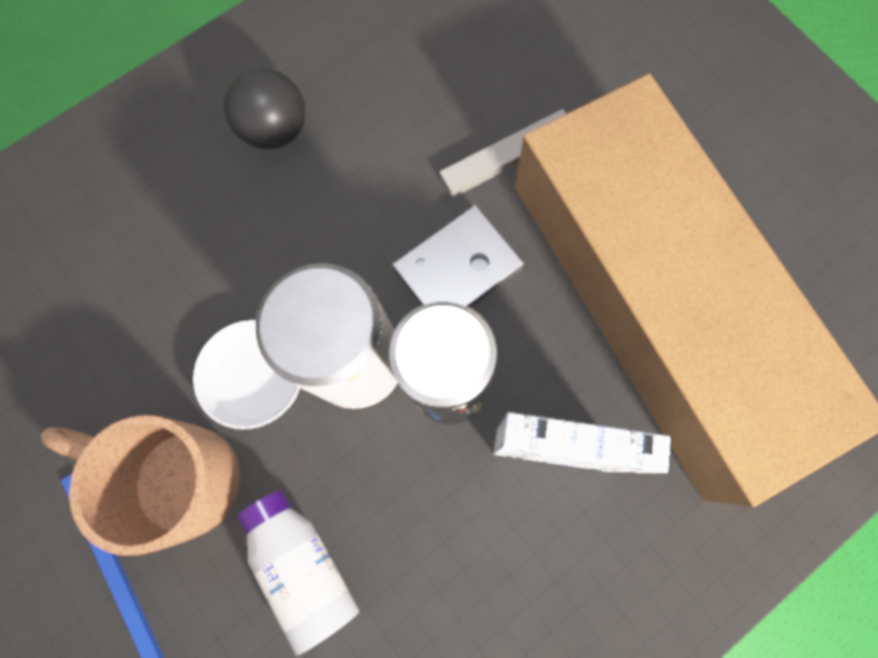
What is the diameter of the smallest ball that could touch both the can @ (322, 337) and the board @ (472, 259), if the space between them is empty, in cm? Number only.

3

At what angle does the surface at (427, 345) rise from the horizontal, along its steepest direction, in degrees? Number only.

0

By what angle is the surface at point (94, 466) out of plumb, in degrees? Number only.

1

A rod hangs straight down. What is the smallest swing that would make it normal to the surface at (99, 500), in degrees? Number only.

89

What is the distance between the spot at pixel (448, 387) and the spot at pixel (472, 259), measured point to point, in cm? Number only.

17

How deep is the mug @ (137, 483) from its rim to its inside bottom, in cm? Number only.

6

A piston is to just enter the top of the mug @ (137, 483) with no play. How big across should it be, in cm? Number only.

7

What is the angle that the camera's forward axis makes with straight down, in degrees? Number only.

13

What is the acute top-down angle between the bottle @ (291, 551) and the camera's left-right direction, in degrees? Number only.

58

